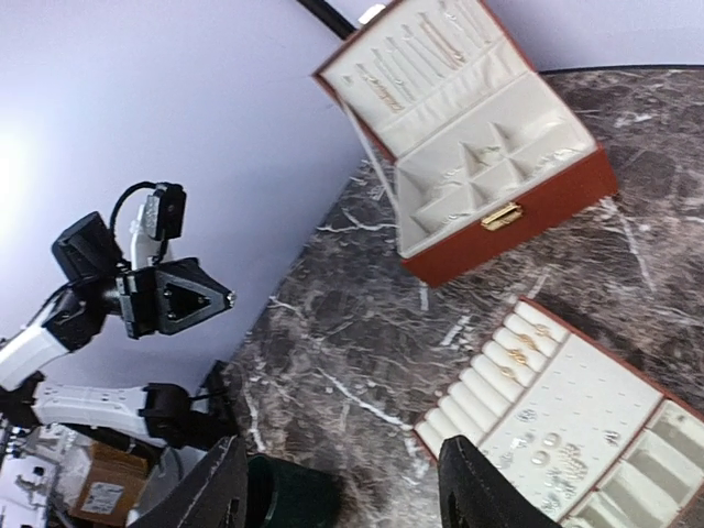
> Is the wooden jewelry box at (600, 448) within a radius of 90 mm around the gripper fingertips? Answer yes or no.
no
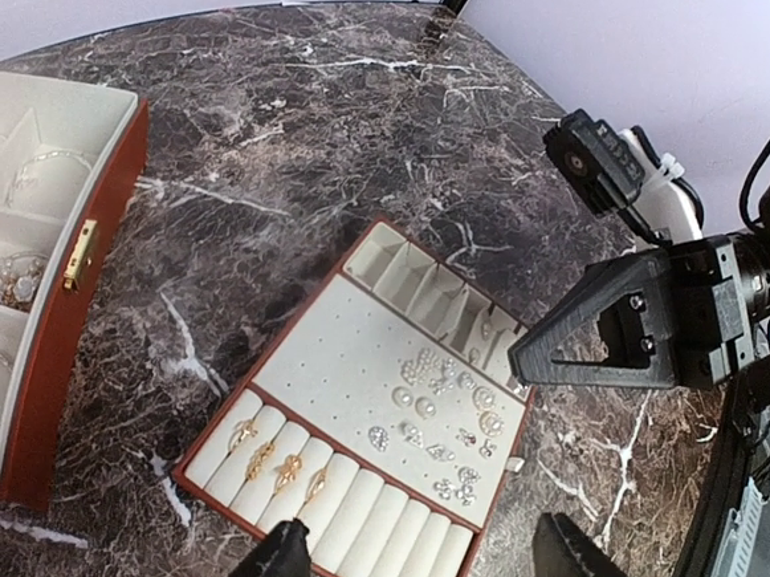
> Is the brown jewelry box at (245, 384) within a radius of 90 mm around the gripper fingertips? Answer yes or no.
no
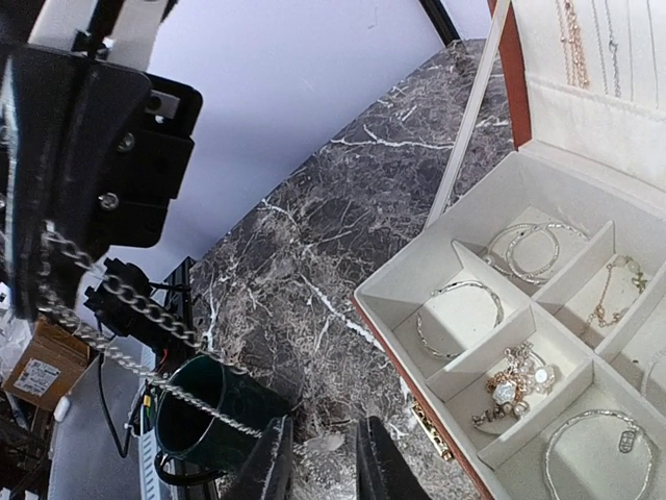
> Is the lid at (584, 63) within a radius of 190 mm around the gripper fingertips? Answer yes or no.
no
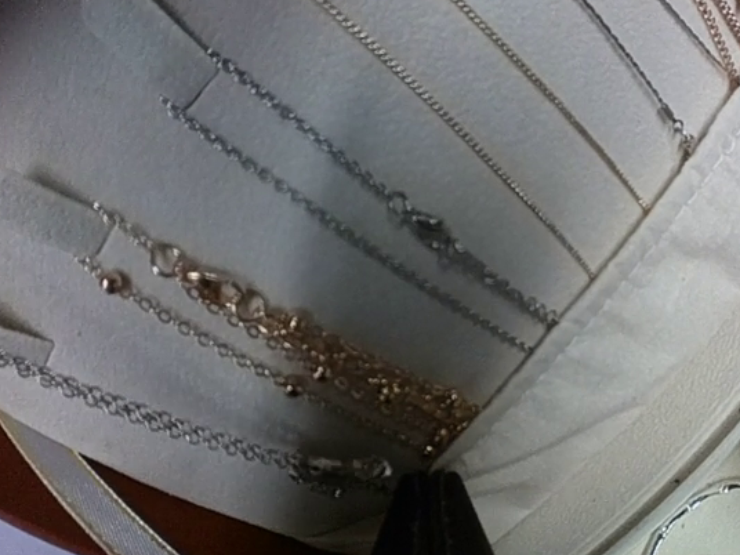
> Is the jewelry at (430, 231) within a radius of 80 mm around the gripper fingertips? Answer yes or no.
yes
